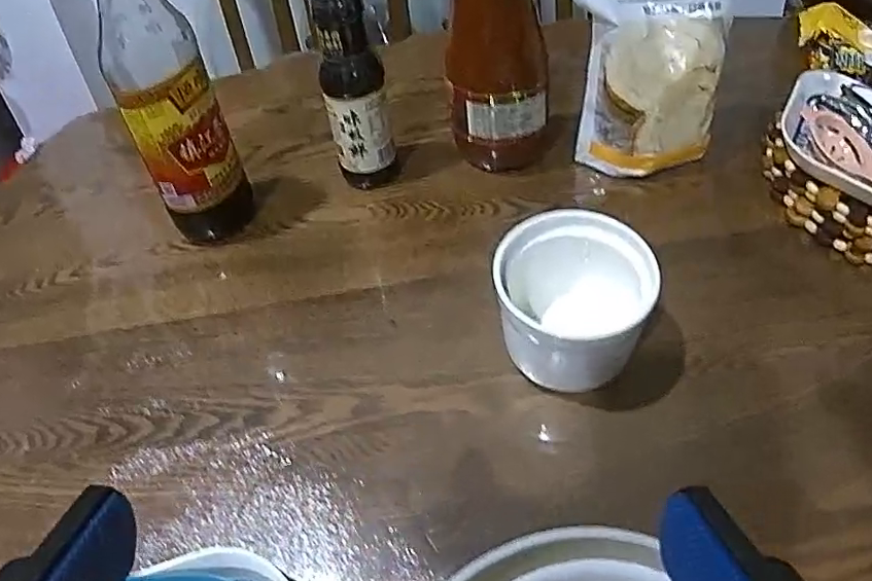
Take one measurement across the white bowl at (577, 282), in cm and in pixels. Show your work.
Physical span ≈ 9.6 cm
Edge pixels: (564, 209), (597, 388)
Span in the image = √((597 - 564)² + (388 - 209)²) = 182 px
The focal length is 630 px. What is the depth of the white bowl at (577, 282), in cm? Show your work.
Distance from the camera = focal length × physical span / span in the image = 630 × 9.6 / 182 = 33.2 cm
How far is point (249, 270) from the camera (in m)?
0.415
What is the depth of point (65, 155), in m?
0.563
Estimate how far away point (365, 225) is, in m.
0.427
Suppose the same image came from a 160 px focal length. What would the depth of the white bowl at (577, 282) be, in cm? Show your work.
Distance from the camera = focal length × physical span / span in the image = 160 × 9.6 / 182 = 8.4 cm
